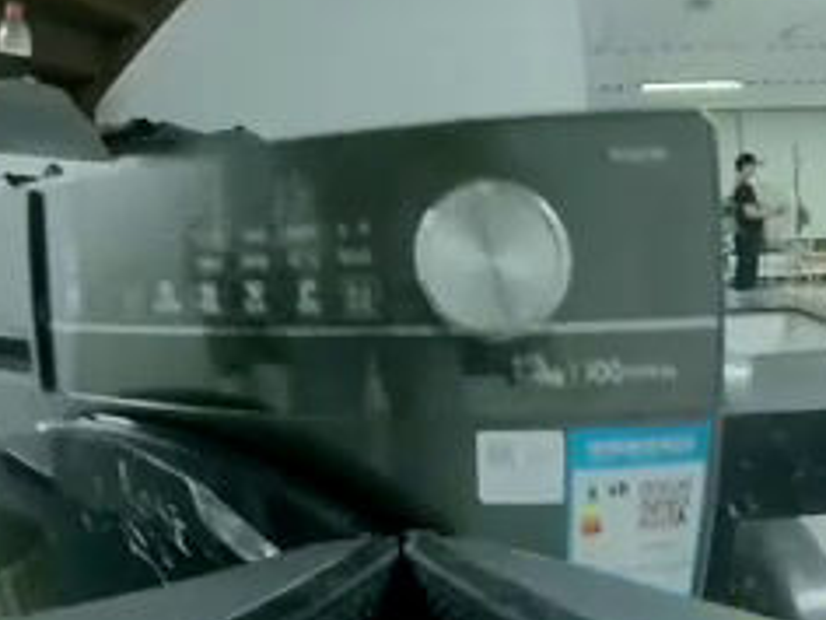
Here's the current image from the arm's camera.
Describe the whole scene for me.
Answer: A dark grey appliance that looks like a front-loading washing machine fills most of the view, with a round silver knob, a panel of faint symbols and labels on its front. The tips of a gripper show at the bottom edge. In the background on the right, a person in dark clothes and a cap stands in a bright room.
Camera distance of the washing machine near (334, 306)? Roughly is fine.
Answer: I'd say 25 cm.
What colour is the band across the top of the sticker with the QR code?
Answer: The band is blue.
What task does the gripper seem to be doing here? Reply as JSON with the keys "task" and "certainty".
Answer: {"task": "approaching or operating the front of a washing machine", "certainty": "low"}
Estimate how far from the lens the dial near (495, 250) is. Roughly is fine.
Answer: Somewhere near 22 cm.
